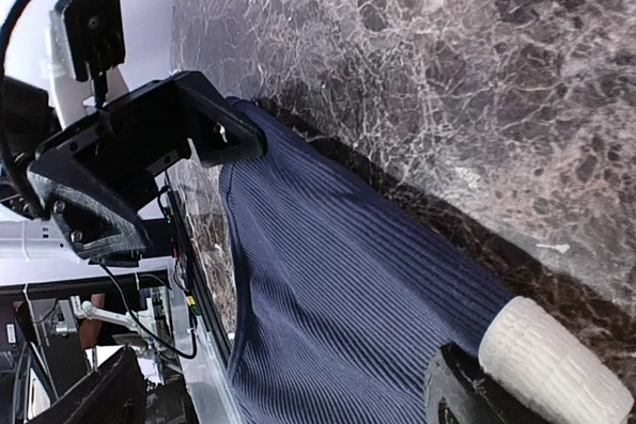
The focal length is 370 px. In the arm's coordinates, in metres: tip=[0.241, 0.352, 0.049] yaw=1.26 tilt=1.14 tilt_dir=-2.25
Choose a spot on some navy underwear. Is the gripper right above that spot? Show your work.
Navy underwear: at (347, 299)
Going straight down, the gripper lands at: (380, 356)
Offset right in the picture ≈ -0.022 m
Offset up in the picture ≈ 0.013 m
Picture right, in the arm's axes = (cos(yaw), sin(yaw)) = (cos(1.26), sin(1.26)) = (0.306, 0.952)
Picture up, in the arm's axes = (-sin(yaw), cos(yaw)) = (-0.952, 0.306)
Move = offset right * picture right + offset up * picture up = -0.022 * (0.306, 0.952) + 0.013 * (-0.952, 0.306) = (-0.019, -0.017) m
Goal = tip + move = (0.241, 0.352) + (-0.019, -0.017) = (0.222, 0.335) m
Distance to move = sqrt((-0.019)^2 + (-0.017)^2) = 0.025 m
Lined up (within 0.02 m)? 0.025 >= 0.02, so no
